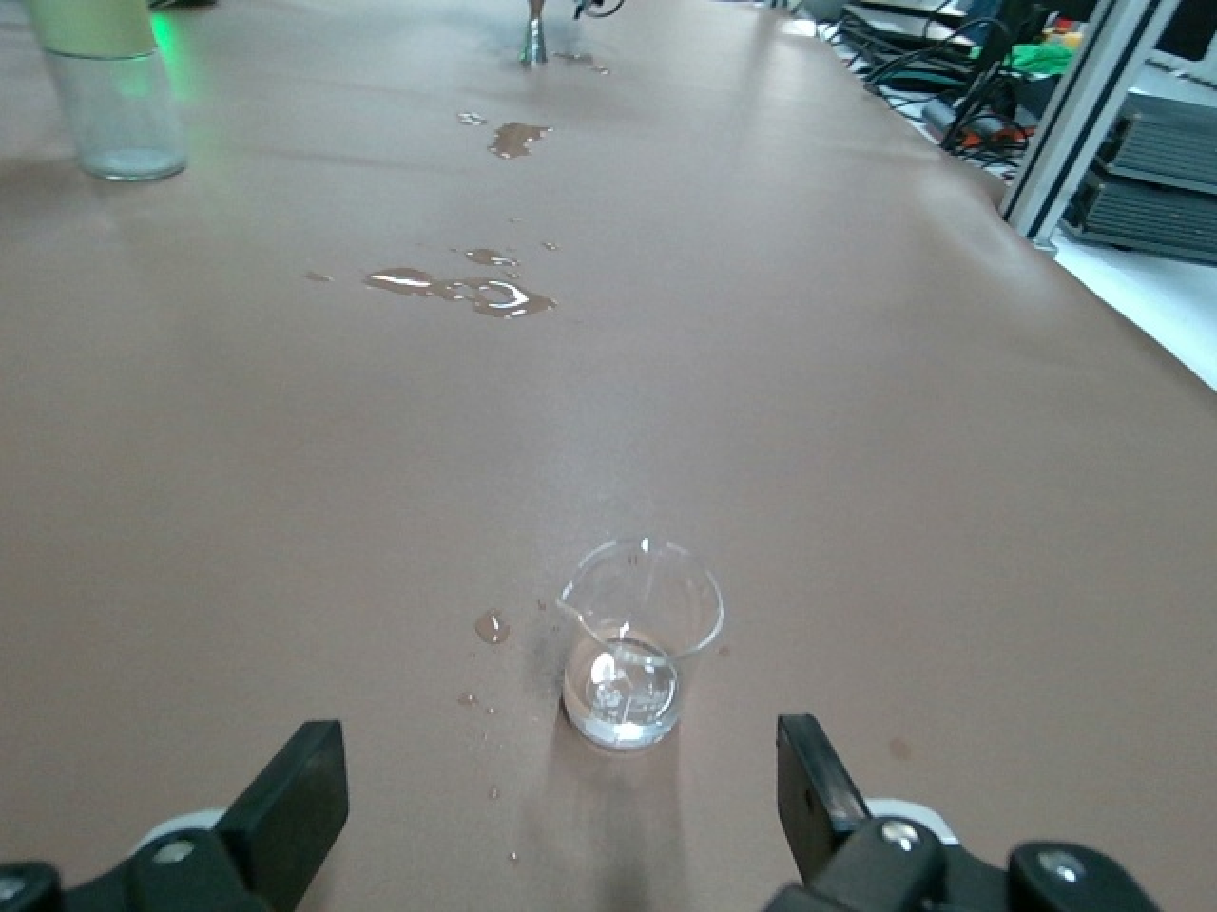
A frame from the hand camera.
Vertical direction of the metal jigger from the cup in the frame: up
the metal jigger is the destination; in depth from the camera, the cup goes farther
